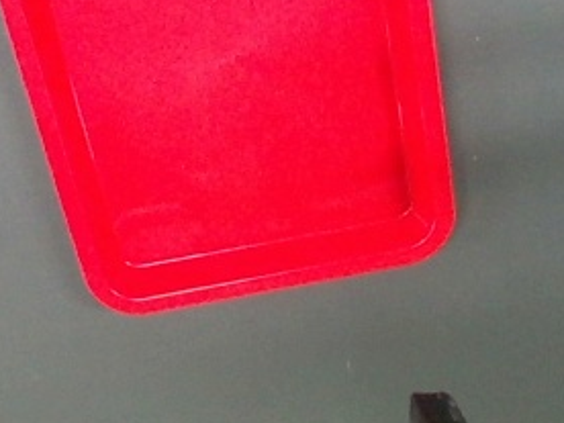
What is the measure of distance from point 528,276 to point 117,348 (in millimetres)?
319

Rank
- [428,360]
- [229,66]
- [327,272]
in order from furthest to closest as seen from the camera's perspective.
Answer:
[428,360] → [327,272] → [229,66]

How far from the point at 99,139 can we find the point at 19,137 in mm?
56

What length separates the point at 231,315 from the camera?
24.09 inches

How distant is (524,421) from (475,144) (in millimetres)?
251

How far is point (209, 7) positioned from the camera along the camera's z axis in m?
0.511

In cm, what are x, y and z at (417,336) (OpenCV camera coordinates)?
(10.4, 9.6, 63.2)

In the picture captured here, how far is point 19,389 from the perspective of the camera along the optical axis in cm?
62.5

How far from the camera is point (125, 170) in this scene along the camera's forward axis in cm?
55.4

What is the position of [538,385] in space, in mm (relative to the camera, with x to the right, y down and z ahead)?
(204, 138, 660)

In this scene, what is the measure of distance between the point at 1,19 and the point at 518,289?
0.425 meters

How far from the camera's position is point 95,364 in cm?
62.2

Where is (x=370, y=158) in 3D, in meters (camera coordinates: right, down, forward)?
(0.062, -0.038, 0.565)

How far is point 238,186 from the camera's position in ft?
1.858

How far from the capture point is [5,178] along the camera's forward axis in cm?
55.2

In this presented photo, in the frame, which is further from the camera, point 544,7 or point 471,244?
point 471,244

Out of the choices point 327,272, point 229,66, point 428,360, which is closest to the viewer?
point 229,66

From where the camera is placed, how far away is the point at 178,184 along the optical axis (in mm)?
562

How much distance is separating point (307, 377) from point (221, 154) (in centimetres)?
20.0

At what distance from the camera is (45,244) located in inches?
22.64

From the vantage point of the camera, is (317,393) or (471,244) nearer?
(471,244)

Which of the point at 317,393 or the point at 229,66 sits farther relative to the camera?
the point at 317,393

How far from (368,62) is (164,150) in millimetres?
153
